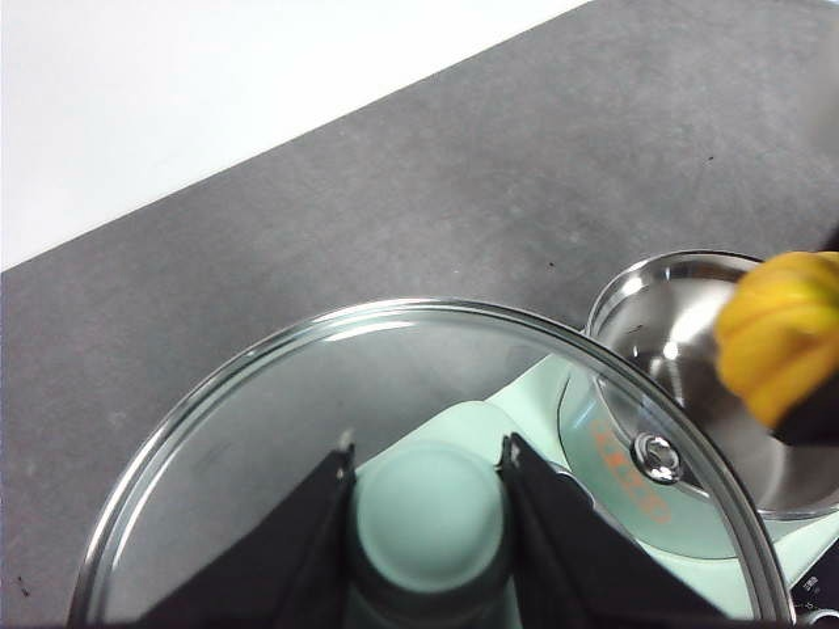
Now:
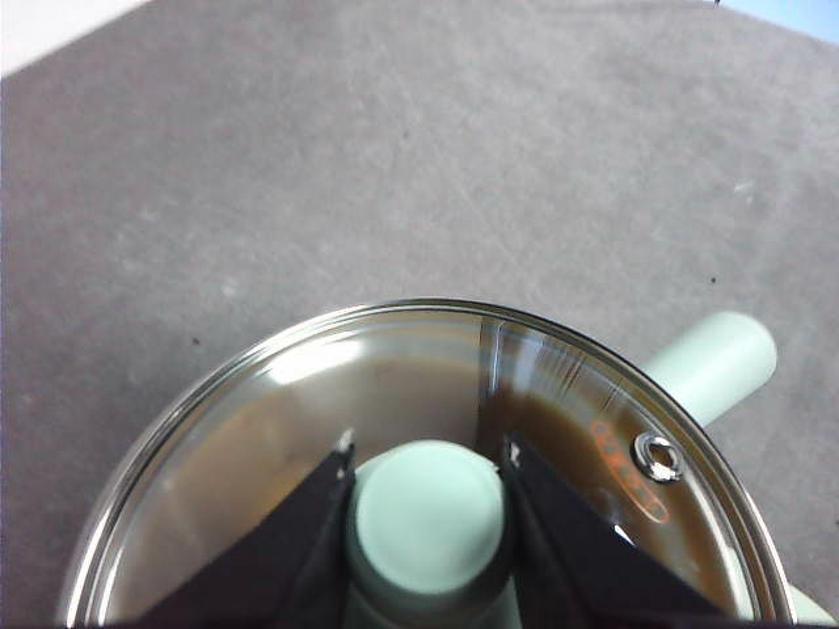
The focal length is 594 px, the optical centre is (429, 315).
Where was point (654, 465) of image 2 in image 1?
moved
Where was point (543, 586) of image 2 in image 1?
on the gripper
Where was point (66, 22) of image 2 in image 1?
[482, 37]
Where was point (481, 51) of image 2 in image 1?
[784, 103]
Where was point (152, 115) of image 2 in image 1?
[533, 113]
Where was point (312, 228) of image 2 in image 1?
[633, 210]
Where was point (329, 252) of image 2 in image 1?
[643, 228]
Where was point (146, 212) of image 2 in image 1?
[526, 177]
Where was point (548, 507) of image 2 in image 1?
on the gripper
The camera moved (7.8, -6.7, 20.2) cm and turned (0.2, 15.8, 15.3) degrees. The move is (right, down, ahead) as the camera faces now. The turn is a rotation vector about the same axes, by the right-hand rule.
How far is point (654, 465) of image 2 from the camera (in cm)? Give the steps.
In image 1: it moved, so can't triangulate
Depth ≈ 15.1 cm
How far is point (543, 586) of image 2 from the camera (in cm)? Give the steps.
In image 1: it moves with the camera, so can't triangulate
Depth ≈ 9.0 cm
